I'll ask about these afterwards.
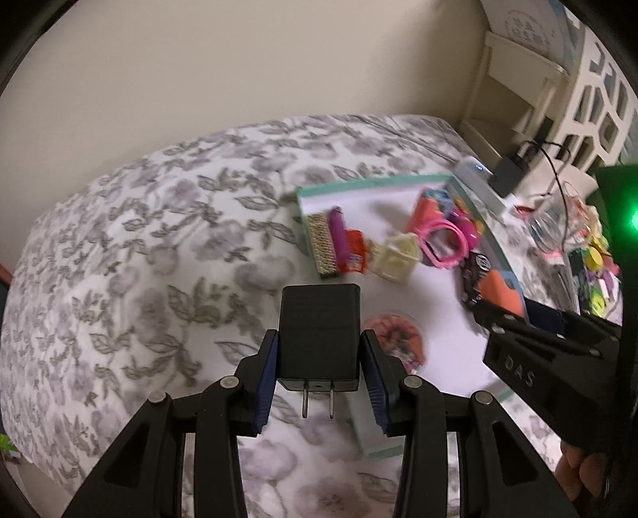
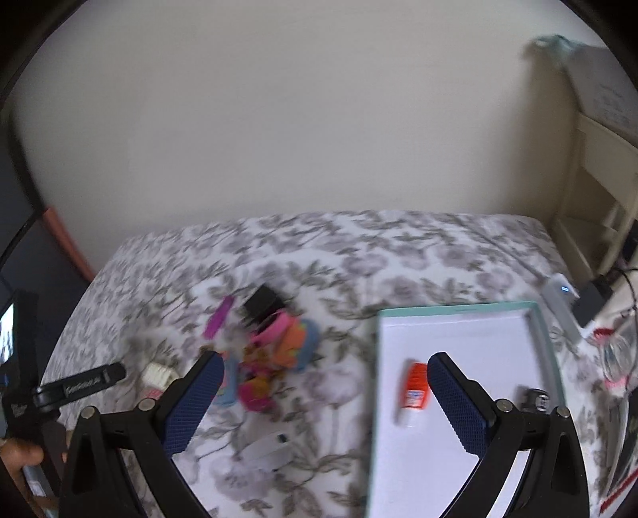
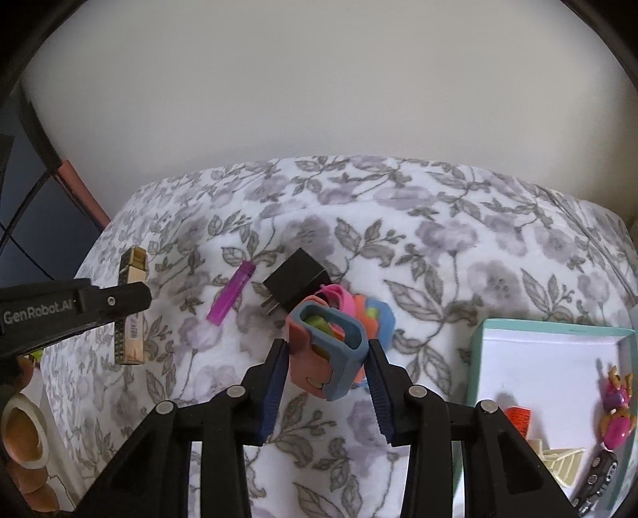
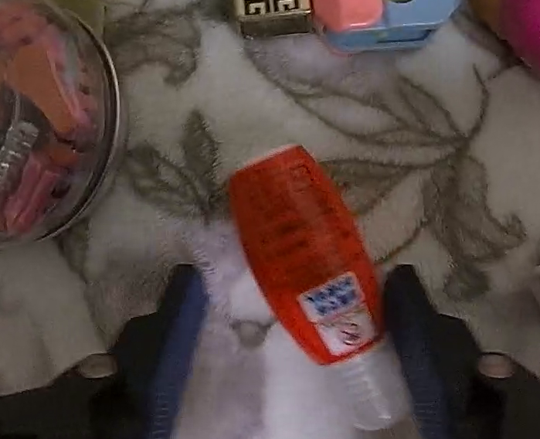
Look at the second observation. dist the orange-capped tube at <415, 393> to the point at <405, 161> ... 39.5 cm
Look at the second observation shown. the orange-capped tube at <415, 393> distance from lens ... 22.1 cm
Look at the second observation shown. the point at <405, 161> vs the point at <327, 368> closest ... the point at <327, 368>
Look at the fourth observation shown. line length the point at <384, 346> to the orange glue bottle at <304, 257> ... 3.1 cm
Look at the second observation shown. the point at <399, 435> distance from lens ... 21.0 cm
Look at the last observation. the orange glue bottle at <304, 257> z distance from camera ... 10.9 cm
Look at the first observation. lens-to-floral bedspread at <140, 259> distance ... 27.9 cm
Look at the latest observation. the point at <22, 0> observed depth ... 10.0 cm
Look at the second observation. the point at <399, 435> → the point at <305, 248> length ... 33.6 cm
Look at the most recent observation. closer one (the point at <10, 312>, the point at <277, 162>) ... the point at <277, 162>
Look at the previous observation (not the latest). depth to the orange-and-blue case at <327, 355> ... 11.0 cm
